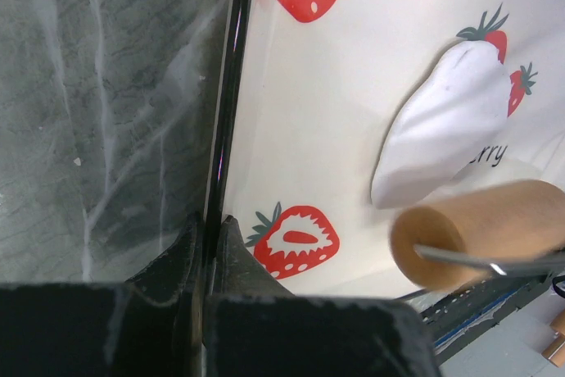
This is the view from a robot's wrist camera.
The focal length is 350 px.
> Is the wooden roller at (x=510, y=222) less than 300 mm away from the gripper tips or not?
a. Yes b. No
a
